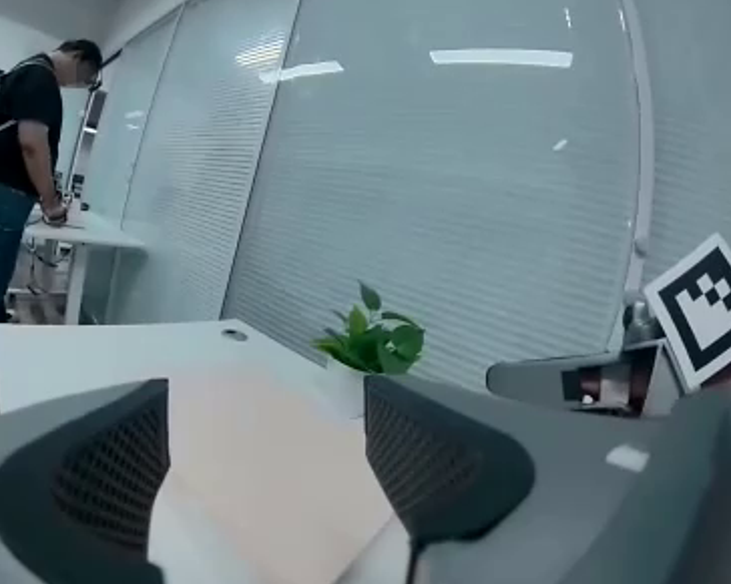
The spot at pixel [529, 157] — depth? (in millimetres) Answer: ~654 mm
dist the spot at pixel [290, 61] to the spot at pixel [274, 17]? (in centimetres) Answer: ~31.6 cm
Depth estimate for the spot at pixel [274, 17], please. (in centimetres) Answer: ~90.6 cm
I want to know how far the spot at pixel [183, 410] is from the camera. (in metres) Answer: ~0.370 m
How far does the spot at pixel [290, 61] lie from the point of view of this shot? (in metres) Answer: ~0.880 m
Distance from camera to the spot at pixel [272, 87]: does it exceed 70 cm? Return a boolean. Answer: True
